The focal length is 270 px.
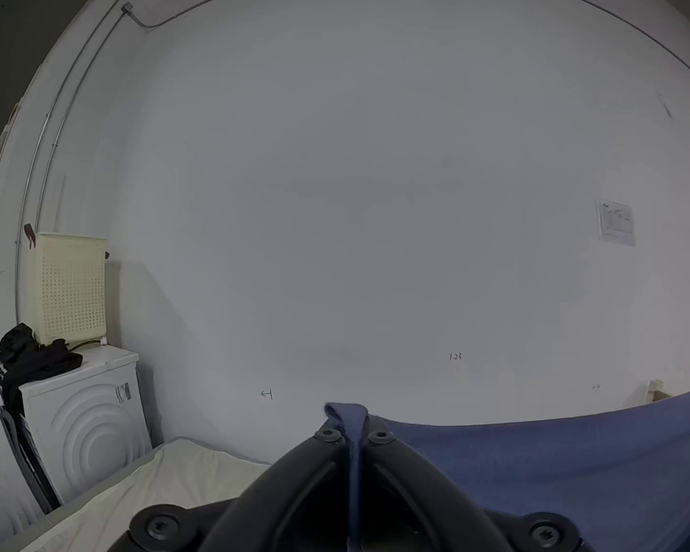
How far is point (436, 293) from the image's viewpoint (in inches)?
31.94

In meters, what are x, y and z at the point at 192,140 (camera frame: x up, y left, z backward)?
(0.609, 0.678, -1.013)

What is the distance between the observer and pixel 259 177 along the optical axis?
36.84 inches

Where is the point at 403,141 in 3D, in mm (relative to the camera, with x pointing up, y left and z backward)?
(455, -189, -845)

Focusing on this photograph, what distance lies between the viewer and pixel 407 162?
0.84 metres

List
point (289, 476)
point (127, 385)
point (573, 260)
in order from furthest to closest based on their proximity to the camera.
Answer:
point (127, 385)
point (573, 260)
point (289, 476)

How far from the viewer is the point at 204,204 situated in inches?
38.60

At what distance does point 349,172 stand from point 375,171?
0.09 m

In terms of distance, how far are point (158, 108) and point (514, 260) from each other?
5.892ft

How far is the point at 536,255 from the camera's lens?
0.75m

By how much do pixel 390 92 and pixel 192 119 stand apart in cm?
87.7

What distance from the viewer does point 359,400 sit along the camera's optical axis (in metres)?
0.84

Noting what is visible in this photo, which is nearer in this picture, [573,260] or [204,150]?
[573,260]

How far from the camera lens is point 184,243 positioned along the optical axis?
39.19 inches

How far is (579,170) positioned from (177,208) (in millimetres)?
1595

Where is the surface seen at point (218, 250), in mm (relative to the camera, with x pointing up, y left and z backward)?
(99, 470, -959)

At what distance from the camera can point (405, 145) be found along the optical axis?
842 mm

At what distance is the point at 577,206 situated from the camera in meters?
0.72

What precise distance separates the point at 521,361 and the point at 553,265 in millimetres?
342

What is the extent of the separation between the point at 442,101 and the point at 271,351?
3.525 ft

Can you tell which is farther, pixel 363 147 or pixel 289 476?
pixel 363 147

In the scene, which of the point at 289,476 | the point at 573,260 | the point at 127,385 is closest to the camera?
the point at 289,476
